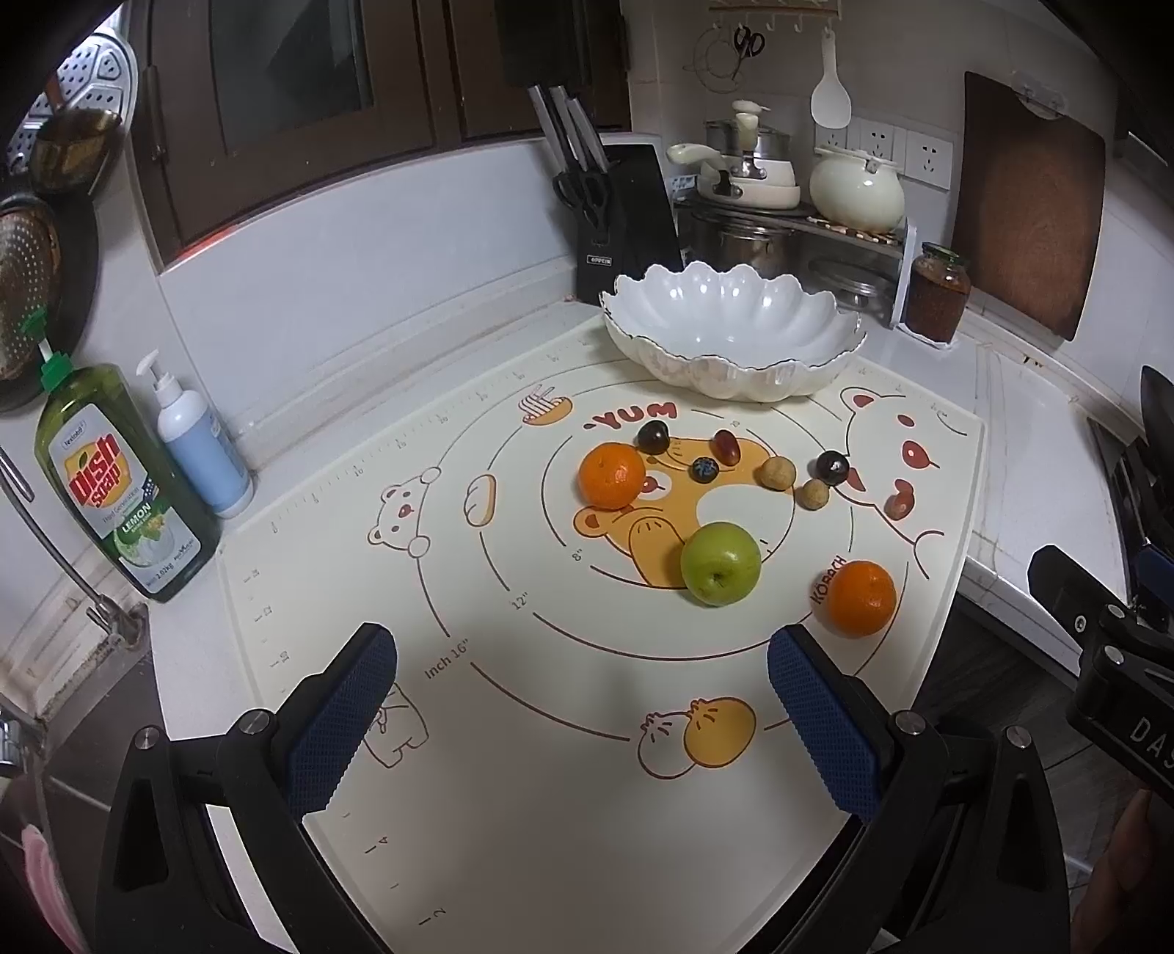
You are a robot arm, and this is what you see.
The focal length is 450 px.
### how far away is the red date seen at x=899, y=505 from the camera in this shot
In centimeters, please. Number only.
28.7

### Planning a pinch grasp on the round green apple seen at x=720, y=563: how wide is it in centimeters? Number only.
4.9

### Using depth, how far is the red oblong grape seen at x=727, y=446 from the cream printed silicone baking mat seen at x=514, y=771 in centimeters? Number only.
27.8

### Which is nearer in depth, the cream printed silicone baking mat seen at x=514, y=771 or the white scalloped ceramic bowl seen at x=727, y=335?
cream printed silicone baking mat

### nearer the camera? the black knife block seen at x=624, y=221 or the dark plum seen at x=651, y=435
dark plum

